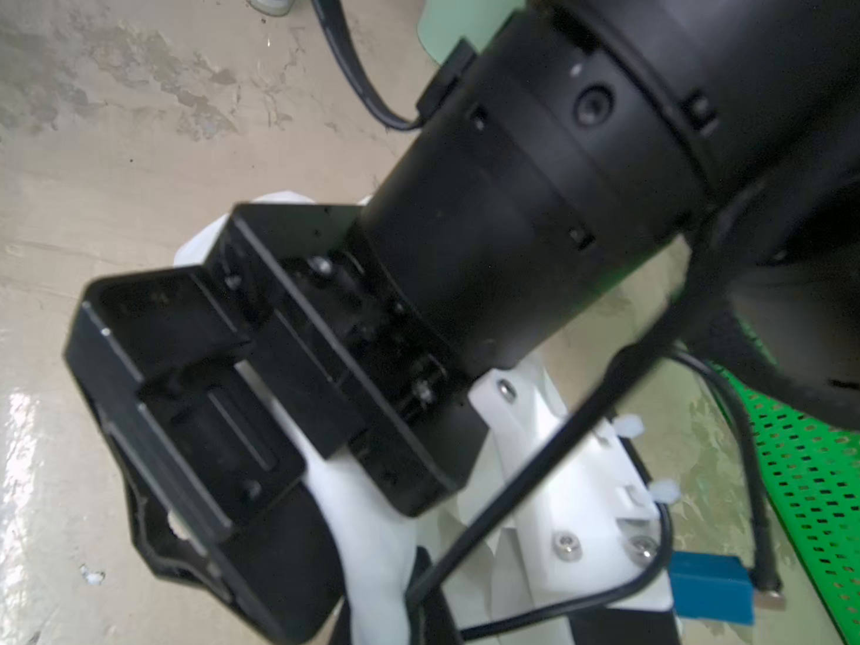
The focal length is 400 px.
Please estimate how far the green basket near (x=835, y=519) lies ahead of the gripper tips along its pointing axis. Close to 5.4 in.
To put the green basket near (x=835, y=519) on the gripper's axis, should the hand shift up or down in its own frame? In the tool frame, pointing straight at the green basket near (x=835, y=519) requires the gripper to move down.
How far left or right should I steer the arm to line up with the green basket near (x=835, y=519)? For the green basket near (x=835, y=519): 12.0 in to the right.
